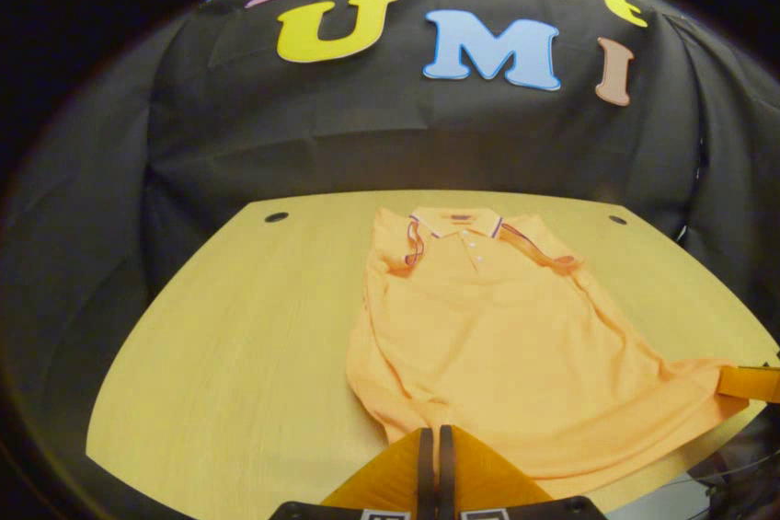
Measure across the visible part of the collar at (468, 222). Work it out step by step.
Physical span ~ 16.5 cm
Opposite edges: (418, 221), (501, 223)
Apparent span = sqrt((501 - 418)**2 + (223 - 221)**2) = 83 px
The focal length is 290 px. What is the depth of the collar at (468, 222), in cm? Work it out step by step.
Distance from the camera = focal length * physical span / apparent span = 290 * 16.5 / 83 = 57.7 cm
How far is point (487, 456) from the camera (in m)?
0.112
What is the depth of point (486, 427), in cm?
23.9
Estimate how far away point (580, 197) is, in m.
0.802
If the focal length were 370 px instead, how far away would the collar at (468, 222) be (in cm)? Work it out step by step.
Distance from the camera = focal length * physical span / apparent span = 370 * 16.5 / 83 = 73.6 cm
